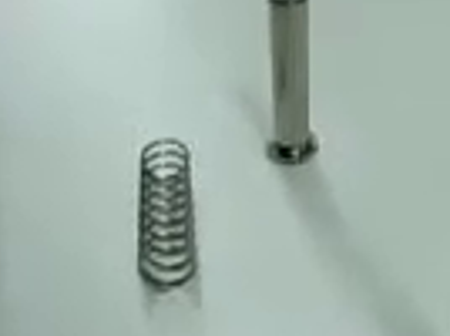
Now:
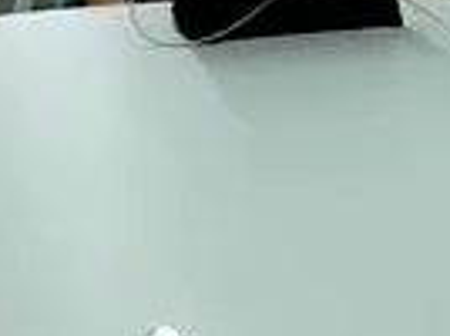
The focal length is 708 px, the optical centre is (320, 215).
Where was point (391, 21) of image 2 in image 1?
out of view
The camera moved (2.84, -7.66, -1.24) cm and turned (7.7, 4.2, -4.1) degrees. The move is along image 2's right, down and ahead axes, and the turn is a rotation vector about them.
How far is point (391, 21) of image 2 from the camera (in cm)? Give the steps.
In image 1: out of view, so can't triangulate
Depth by eye ≈ 70.2 cm
